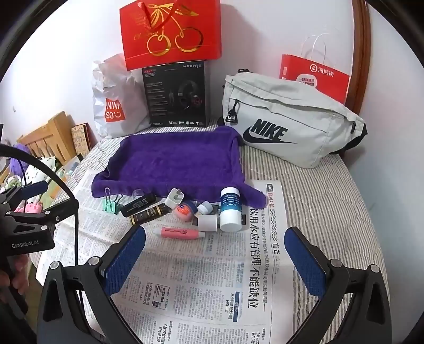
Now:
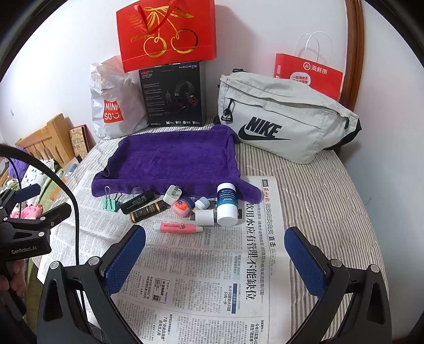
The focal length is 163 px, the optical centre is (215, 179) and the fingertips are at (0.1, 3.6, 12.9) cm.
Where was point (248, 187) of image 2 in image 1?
[252, 192]
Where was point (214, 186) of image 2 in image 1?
[217, 190]
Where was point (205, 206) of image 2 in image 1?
[208, 211]
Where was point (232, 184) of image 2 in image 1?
[236, 189]
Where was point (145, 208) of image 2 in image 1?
[146, 211]
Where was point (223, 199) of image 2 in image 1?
[227, 204]
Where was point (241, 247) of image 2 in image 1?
[244, 254]
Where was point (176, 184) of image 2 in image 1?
[178, 187]
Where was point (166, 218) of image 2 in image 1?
[167, 223]
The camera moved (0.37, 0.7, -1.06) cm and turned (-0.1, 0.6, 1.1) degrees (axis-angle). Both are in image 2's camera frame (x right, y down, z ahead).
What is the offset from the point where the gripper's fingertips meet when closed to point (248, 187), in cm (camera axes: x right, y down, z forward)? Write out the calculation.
In image 1: (252, 192)
Lens distortion: small
With the camera's turn undone = (252, 192) rotated by (0.1, -0.6, -1.1) degrees = (250, 191)
Shift in y = 191 - 187 = 4 px, too small to triangulate
Depth by eye: about 30.8 cm
Right of the camera = (x - centre x) * depth / focal length = (248 - 215) * 30.8 / 163 = 6.2 cm
Down from the camera = (y - centre y) * depth / focal length = (187 - 179) * 30.8 / 163 = 1.5 cm
From the fingertips = (right, down, depth) - fingertips = (6.2, 1.5, 30.8) - (0.1, 3.6, 12.9) = (6.1, -2.1, 17.9) cm
Between the fingers? no
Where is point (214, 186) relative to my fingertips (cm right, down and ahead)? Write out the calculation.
In image 1: (217, 190)
Lens distortion: small
With the camera's turn undone = (217, 190) rotated by (0.1, -0.6, -1.1) degrees = (216, 190)
Shift in y = 190 - 186 = 4 px, too small to triangulate
Depth by eye: about 31.4 cm
Right of the camera = (x - centre x) * depth / focal length = (214 - 215) * 31.4 / 163 = -0.2 cm
Down from the camera = (y - centre y) * depth / focal length = (186 - 179) * 31.4 / 163 = 1.3 cm
From the fingertips = (right, down, depth) - fingertips = (-0.2, 1.3, 31.4) - (0.1, 3.6, 12.9) = (-0.3, -2.3, 18.5) cm
Between the fingers? no
